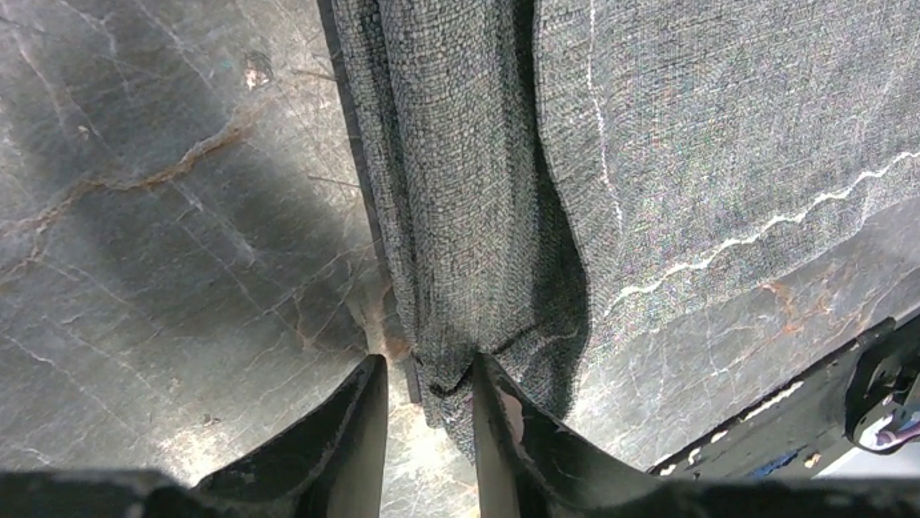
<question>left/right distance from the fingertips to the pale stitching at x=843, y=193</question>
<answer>Right by 0.152 meters.</answer>
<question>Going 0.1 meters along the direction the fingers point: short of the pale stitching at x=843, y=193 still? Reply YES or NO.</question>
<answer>NO.</answer>
